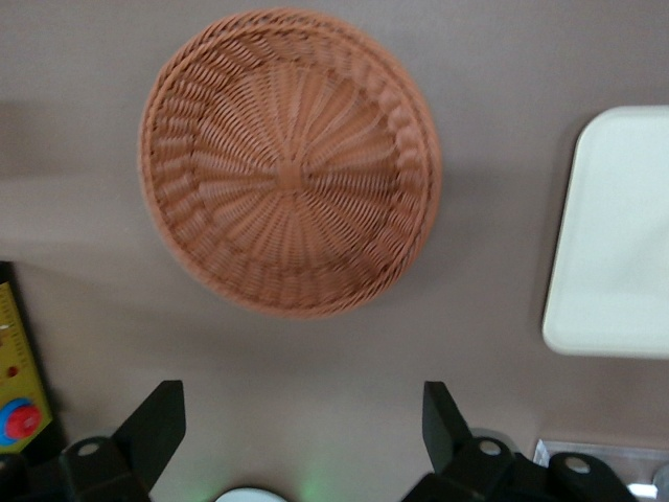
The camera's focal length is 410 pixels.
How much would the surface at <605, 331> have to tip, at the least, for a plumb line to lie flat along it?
88 degrees
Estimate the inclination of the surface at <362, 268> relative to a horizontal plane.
52 degrees
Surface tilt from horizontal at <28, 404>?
77 degrees
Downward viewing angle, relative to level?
68 degrees
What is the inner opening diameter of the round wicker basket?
273 millimeters
